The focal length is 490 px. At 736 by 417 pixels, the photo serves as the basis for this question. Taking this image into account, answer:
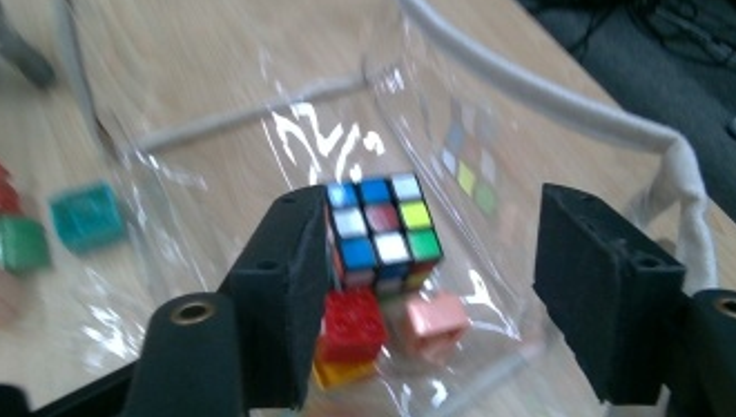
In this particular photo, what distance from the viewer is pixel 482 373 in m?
0.286

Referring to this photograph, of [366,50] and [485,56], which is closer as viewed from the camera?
[485,56]

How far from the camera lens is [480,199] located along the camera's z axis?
0.351 meters

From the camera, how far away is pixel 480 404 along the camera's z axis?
0.279 m

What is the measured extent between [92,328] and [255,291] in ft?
0.817

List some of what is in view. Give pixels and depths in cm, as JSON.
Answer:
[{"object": "colour cube", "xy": [382, 226], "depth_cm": 26.3}, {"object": "pink brick", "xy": [436, 319], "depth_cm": 26.7}, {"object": "red brick", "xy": [353, 324], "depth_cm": 24.8}]

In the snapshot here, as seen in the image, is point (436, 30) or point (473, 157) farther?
point (473, 157)

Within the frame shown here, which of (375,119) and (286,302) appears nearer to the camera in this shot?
(286,302)

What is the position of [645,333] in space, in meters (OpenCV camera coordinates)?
(0.041, 0.018, 0.070)

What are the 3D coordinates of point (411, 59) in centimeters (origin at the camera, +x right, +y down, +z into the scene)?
(3.8, -13.0, 41.4)

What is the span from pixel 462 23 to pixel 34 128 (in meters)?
0.356

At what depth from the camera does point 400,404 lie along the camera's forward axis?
27.2 centimetres

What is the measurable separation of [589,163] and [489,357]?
19.0 centimetres

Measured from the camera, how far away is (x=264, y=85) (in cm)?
37.6

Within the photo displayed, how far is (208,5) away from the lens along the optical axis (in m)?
0.414

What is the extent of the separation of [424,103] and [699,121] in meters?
1.401

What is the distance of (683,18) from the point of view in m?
1.639

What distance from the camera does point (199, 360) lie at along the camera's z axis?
0.058 metres
